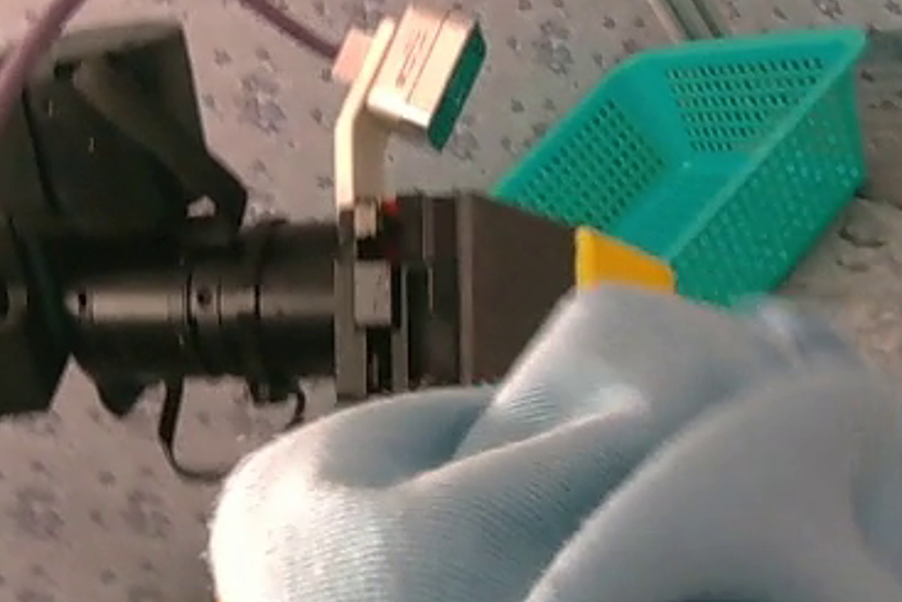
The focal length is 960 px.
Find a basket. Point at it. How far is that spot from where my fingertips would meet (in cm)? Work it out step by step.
Where the fingertips would meet: pixel (377, 600), depth ≈ 9.3 cm
Basket: pixel (716, 156), depth ≈ 81.9 cm
Ahead = object depth - fingertip depth = 81.9 - 9.3 = 72.6 cm
Right of the fingertips ≈ 29.7 cm
Down from the fingertips ≈ -10.5 cm
Straight-line distance = sqrt(ahead^2 + right^2 + down^2) = sqrt(72.6^2 + 29.7^2 + (-10.5)^2) = 79.1 cm
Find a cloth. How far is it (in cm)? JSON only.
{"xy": [694, 504], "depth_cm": 7.7}
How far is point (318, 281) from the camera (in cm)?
30.4
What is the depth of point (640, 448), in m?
0.08
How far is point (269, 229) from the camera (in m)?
0.32
